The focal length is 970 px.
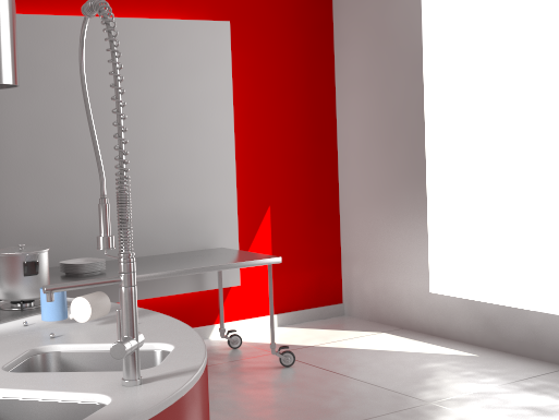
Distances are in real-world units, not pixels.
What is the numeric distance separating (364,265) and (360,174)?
69cm

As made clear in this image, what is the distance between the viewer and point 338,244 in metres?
7.48

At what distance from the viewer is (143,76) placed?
6.17m

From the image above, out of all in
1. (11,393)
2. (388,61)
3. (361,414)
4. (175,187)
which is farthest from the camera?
(388,61)

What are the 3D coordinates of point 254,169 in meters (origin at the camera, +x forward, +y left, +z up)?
(7.03, 0.18, 0.29)

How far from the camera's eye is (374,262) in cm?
717

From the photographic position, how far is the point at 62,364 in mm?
2763

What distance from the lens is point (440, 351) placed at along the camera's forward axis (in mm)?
6221

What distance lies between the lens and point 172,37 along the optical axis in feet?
20.6

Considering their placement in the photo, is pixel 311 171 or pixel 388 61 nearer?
pixel 388 61

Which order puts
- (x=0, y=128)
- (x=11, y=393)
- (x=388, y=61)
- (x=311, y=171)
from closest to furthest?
1. (x=11, y=393)
2. (x=0, y=128)
3. (x=388, y=61)
4. (x=311, y=171)

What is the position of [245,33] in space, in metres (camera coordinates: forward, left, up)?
(6.93, 0.24, 1.27)

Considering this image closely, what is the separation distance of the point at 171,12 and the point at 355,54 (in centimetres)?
144

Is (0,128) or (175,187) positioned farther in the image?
(175,187)

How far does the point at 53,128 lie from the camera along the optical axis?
19.2 feet

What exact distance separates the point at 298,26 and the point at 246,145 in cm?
100

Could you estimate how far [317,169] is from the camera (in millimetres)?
7340

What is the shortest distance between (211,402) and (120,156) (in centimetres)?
325

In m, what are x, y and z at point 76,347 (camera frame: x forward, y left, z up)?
(2.76, 0.58, -0.39)

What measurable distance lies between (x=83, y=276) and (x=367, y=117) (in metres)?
2.64

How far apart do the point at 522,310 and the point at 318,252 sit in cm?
186

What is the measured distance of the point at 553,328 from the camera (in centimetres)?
580

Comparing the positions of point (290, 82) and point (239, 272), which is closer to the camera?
point (239, 272)
